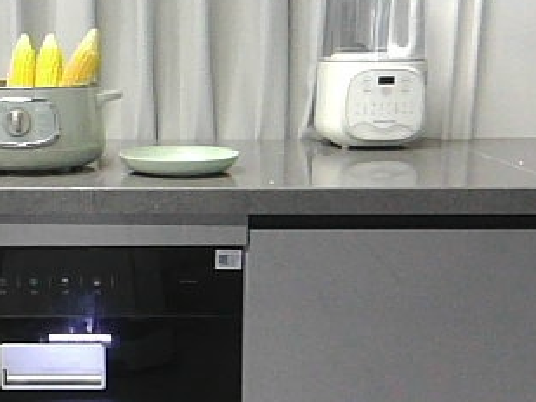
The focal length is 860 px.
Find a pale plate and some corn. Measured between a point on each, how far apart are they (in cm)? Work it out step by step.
Pale plate: at (181, 160), depth ≈ 130.6 cm
Corn: at (80, 73), depth ≈ 137.7 cm
Difference in the image plane ≈ 21.9 cm
Depth difference = 137.7 − 130.6 = 7.1 cm
Straight-line distance = √(difference in the image plane² + depth difference²) = √(21.9² + 7.1²) = 23.0 cm
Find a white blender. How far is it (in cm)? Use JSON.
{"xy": [370, 92], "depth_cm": 161.9}
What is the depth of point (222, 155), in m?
1.381
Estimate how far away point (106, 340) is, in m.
1.317
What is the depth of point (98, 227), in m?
1.265
